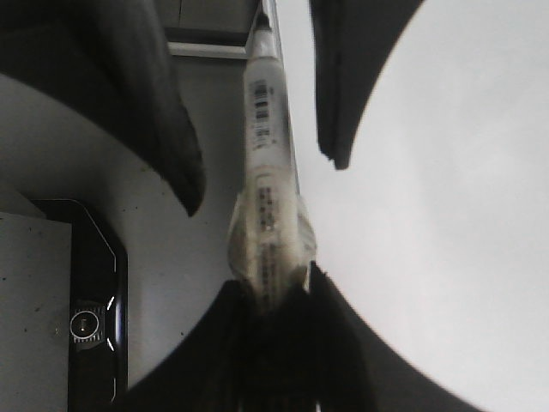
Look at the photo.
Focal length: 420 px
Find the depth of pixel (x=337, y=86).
11.0 cm
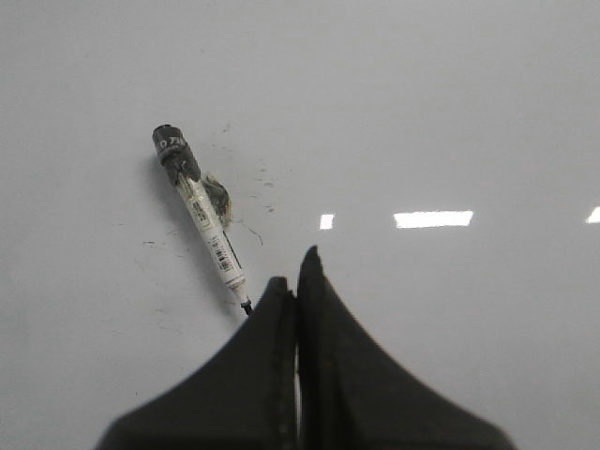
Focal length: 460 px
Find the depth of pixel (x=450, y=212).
33.4 cm
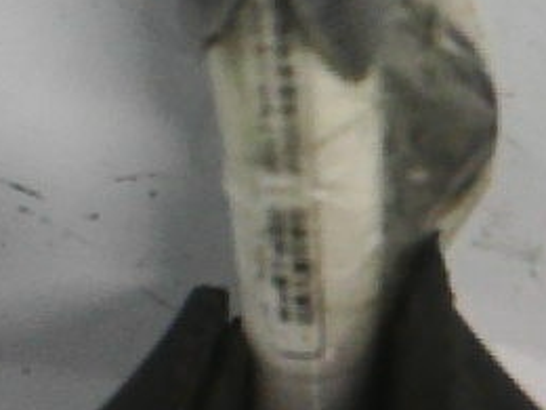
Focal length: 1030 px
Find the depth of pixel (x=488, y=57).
11.3 cm
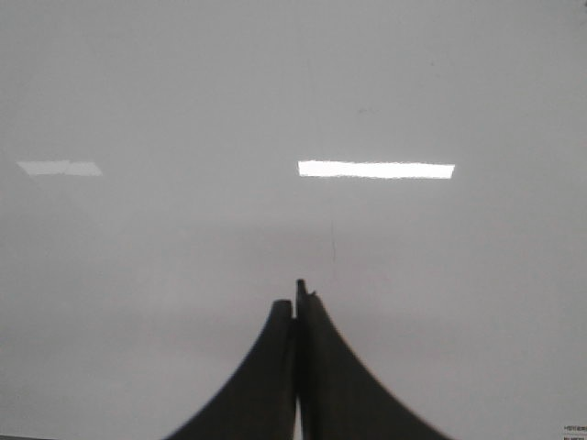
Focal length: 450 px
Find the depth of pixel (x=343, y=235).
30.6 cm
